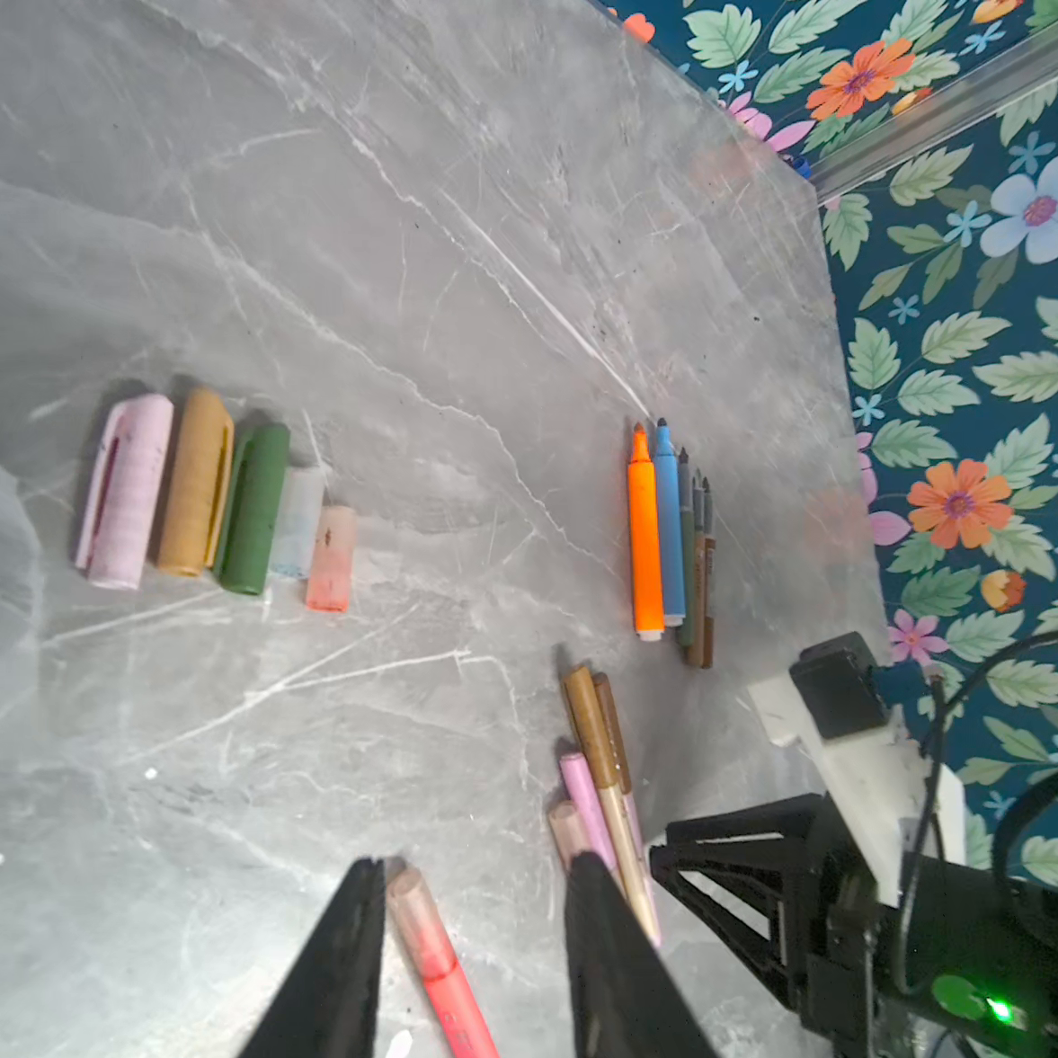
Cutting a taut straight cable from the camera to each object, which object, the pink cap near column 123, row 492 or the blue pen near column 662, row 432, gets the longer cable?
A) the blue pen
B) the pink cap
A)
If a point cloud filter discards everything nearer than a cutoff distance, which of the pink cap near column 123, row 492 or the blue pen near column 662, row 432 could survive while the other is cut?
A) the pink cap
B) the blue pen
B)
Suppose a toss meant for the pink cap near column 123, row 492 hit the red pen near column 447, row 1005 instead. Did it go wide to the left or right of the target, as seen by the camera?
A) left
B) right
B)
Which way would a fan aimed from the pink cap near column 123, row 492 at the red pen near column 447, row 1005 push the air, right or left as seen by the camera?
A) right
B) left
A)
